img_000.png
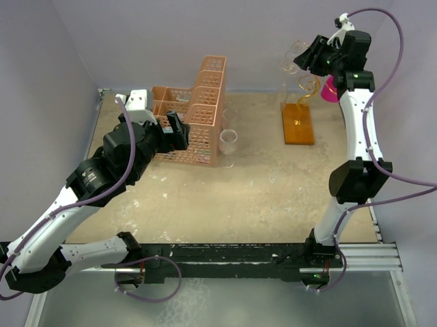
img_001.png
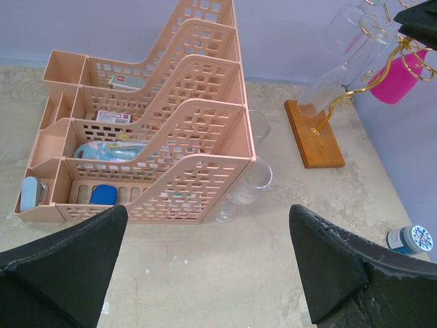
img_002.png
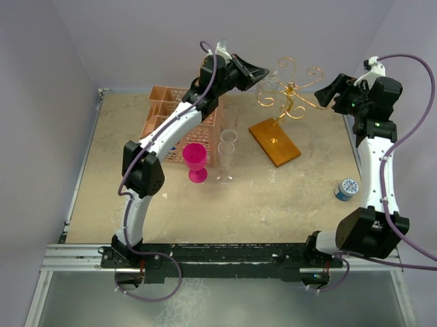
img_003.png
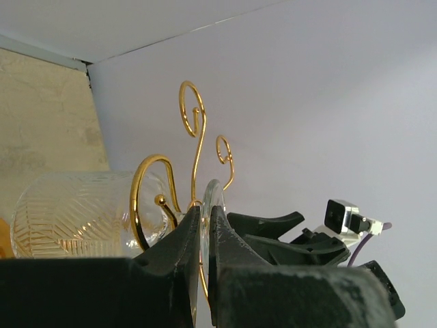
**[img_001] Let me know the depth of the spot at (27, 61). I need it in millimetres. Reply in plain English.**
Measured from the camera, the spot at (27, 61) is 599 mm away.

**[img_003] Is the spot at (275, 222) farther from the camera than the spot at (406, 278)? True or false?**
false

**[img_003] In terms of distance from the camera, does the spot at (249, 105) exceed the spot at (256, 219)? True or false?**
true

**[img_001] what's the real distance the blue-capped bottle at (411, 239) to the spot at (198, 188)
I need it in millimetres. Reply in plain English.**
From the blue-capped bottle at (411, 239) to the spot at (198, 188) it is 535 mm.

